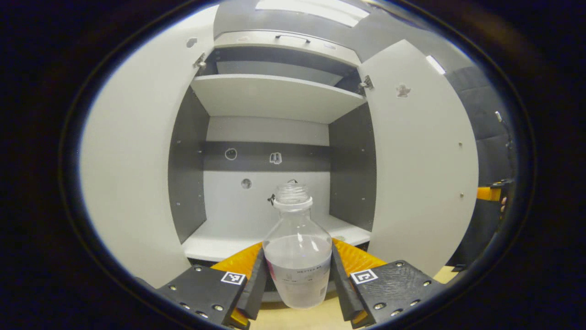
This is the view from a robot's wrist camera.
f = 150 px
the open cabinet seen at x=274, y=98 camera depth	409 mm
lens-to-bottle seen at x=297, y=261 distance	91 mm
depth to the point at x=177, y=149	262 mm
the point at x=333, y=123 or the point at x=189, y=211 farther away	the point at x=333, y=123
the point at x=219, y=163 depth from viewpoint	482 mm
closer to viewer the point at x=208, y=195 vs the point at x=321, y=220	the point at x=208, y=195
